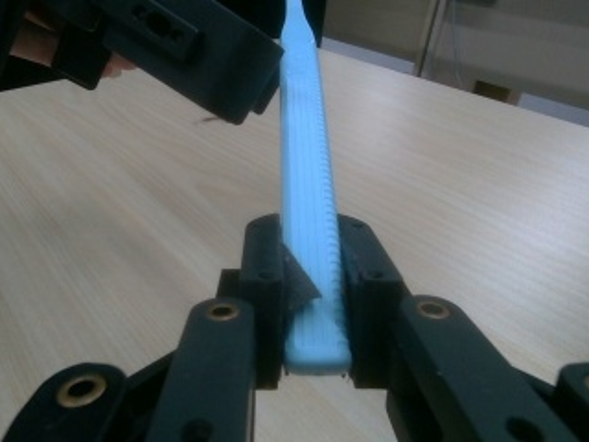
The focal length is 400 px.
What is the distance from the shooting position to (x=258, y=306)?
2.86 inches

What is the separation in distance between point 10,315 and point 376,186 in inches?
9.37

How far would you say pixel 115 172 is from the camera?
290mm

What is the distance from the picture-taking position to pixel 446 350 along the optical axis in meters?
0.061

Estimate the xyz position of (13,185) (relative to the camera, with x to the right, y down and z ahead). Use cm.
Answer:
(-19.9, -2.6, 26.9)

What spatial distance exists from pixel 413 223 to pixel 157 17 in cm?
20.6

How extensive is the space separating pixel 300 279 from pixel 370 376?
2.3cm

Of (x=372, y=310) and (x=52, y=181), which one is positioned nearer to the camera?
(x=372, y=310)

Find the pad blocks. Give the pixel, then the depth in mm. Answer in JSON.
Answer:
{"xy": [367, 267], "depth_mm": 78}

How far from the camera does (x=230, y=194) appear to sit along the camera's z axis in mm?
277

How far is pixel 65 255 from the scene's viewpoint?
220mm

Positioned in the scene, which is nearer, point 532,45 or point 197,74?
point 197,74

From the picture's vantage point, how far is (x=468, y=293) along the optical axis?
21.7cm

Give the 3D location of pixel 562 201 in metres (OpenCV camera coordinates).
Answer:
(0.188, -0.014, 0.293)

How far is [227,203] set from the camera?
0.881 ft

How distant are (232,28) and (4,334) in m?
0.176

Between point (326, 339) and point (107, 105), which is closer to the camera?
point (326, 339)

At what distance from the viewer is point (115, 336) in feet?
0.593
